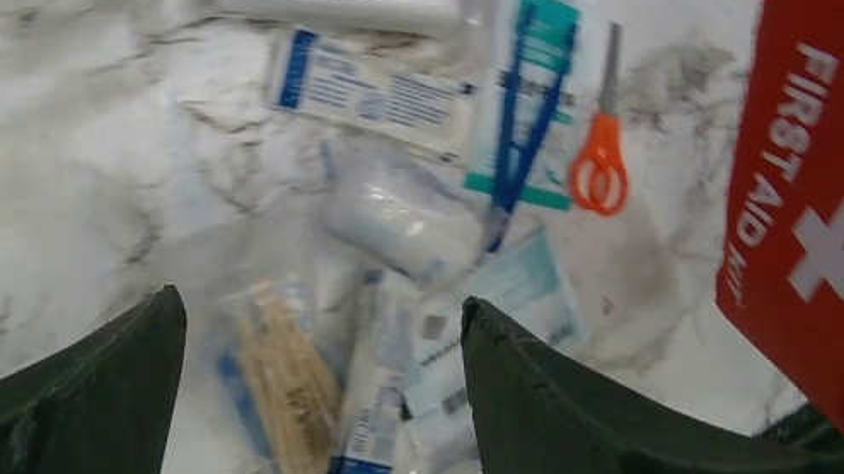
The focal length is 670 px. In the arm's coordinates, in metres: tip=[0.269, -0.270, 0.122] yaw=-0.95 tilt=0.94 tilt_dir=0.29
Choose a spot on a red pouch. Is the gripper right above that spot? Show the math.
Red pouch: at (802, 283)
Where the gripper would land: (213, 282)
Error right in the picture: about 0.183 m
Error up in the picture: about 0.000 m
Picture right, in the arm's axes = (cos(yaw), sin(yaw)) = (cos(-0.95), sin(-0.95)) = (0.582, -0.813)
Picture up, in the arm's axes = (-sin(yaw), cos(yaw)) = (0.813, 0.582)
Move = error right * picture right + error up * picture up = 0.183 * (0.582, -0.813) + 0.000 * (0.813, 0.582) = (0.107, -0.149) m
New position = tip + move = (0.269, -0.270) + (0.107, -0.149) = (0.376, -0.419) m
Length of the move = sqrt(0.107^2 + (-0.149)^2) = 0.183 m
Lined up (within 0.02 m)? 0.183 >= 0.02, so no
